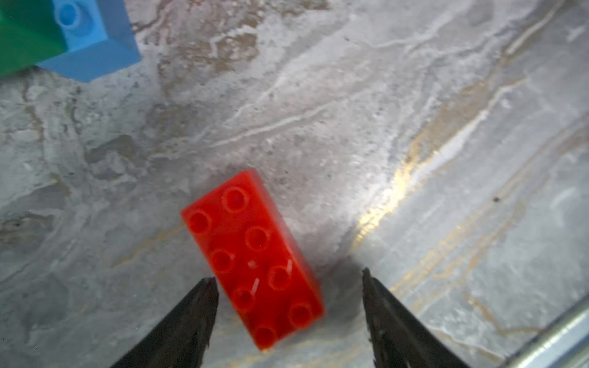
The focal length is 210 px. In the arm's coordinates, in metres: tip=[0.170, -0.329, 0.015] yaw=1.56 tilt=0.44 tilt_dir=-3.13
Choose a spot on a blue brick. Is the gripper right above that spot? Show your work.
Blue brick: at (93, 22)
Spot straight below the gripper: (289, 290)
Offset right in the image ≈ -0.075 m
Offset up in the image ≈ 0.105 m
Image right, in the arm's axes = (cos(yaw), sin(yaw)) = (cos(1.56), sin(1.56)) = (0.011, 1.000)
Image up, in the arm's axes = (-sin(yaw), cos(yaw)) = (-1.000, 0.011)
Move = offset right · image right + offset up · image up = -0.075 · (0.011, 1.000) + 0.105 · (-1.000, 0.011) = (-0.106, -0.074) m
Target = tip + move = (0.170, -0.329) + (-0.106, -0.074) = (0.064, -0.403) m
Length of the move = √((-0.106)² + (-0.074)²) = 0.129 m
Lined up (within 0.02 m)? 0.129 ≥ 0.02, so no
